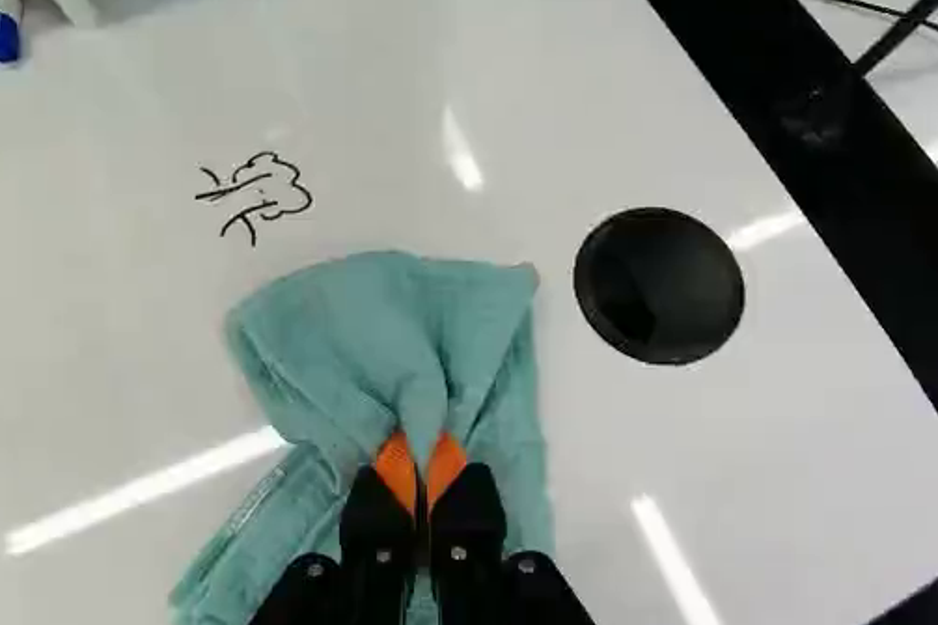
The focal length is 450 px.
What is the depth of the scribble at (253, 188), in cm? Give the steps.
Physical size ≈ 4.9 cm
Opposite edges: (222, 209), (293, 162)
Size in the image = √((293 - 222)² + (209 - 162)²) = 85 px
Depth = focal length × physical size / size in the image = 450 × 4.9 / 85 = 25.9 cm
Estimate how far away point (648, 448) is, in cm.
21.8
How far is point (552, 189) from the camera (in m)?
0.253
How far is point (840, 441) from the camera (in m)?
0.219
